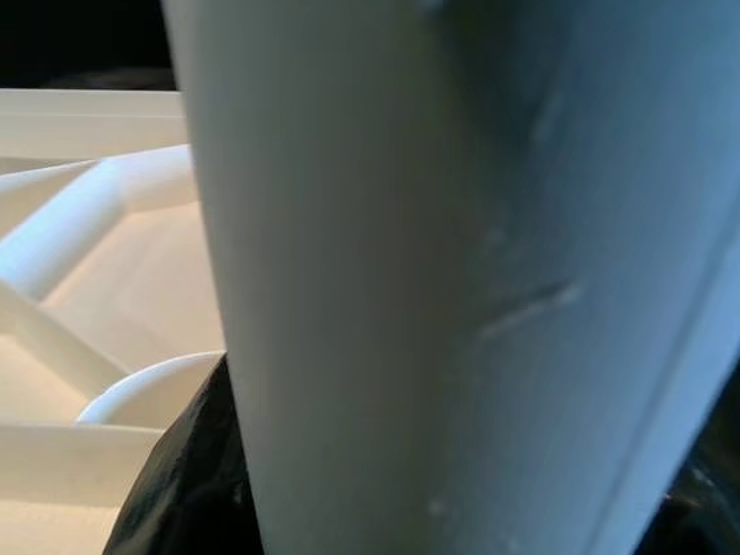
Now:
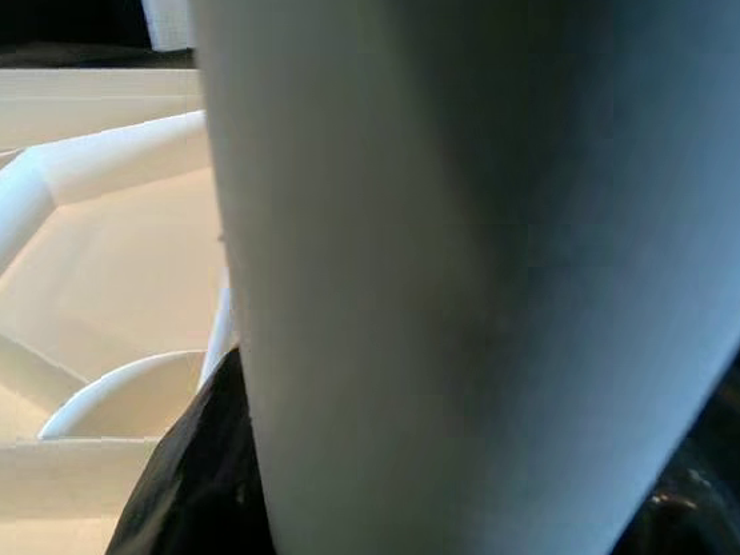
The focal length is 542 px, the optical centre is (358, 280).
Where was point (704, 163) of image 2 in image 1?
out of view
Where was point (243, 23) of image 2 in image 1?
out of view
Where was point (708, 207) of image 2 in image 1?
out of view
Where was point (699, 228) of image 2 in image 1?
out of view
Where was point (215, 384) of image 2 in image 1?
on the gripper
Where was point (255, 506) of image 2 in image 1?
on the gripper
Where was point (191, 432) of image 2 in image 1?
on the gripper
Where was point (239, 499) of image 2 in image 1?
on the gripper
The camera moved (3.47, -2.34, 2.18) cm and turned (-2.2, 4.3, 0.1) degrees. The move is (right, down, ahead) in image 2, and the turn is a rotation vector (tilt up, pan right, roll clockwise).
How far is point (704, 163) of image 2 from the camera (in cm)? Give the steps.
In image 1: out of view, so can't triangulate
Depth ≈ 4.3 cm
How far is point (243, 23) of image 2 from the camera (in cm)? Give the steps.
In image 1: out of view, so can't triangulate
Depth ≈ 4.7 cm
